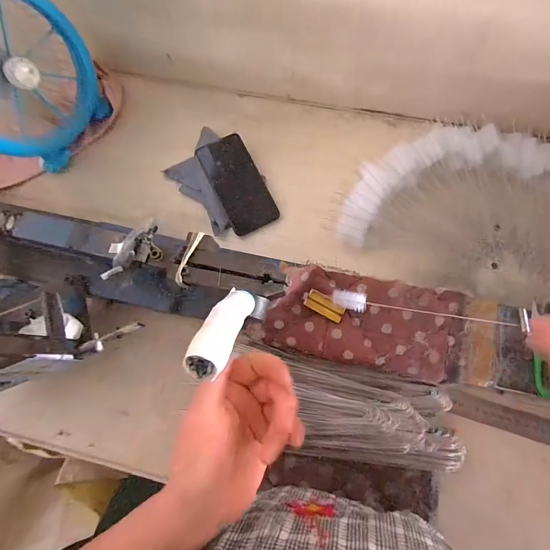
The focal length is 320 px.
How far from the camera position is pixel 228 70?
55.9cm

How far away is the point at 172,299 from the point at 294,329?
16.4 cm

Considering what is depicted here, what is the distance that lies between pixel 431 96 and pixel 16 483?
92.9cm

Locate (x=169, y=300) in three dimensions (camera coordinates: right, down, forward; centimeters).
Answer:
(-13.5, 3.1, 43.9)

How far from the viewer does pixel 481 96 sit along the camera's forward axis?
1.491ft

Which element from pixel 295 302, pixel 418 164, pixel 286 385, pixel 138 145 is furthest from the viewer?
pixel 138 145

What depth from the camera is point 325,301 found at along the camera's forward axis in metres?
0.398

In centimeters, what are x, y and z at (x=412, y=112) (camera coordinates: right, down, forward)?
(24.4, -28.8, 51.8)

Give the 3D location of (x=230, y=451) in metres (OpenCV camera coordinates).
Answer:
(-0.030, 0.123, 0.242)

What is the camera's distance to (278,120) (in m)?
0.568

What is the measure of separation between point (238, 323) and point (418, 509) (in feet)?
1.056

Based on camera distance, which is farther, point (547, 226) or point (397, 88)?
point (397, 88)

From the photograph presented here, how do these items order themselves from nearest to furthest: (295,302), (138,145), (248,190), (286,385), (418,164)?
(286,385), (295,302), (418,164), (248,190), (138,145)

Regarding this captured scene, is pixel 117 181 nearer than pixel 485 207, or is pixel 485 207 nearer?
pixel 485 207

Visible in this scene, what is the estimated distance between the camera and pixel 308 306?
15.87 inches

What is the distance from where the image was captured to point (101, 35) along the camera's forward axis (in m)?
0.555

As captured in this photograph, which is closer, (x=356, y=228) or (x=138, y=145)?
(x=356, y=228)

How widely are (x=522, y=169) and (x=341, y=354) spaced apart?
38.4 cm

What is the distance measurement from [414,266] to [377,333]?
13.2 cm

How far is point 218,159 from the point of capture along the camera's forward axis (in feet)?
1.705

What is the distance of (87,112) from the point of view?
0.578 metres

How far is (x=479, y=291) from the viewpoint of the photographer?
0.435m

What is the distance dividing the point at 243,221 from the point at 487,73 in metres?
0.436
